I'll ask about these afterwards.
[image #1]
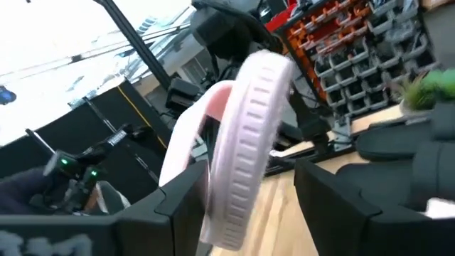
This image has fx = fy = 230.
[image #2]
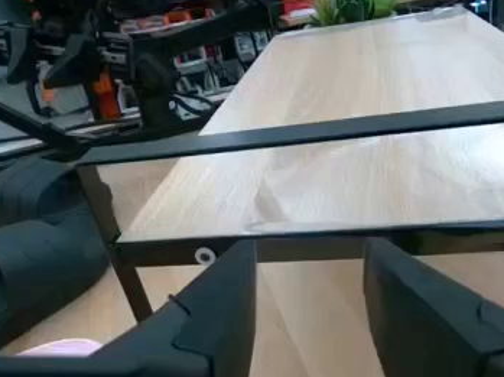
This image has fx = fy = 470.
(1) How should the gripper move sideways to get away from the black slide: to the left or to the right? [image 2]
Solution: Right
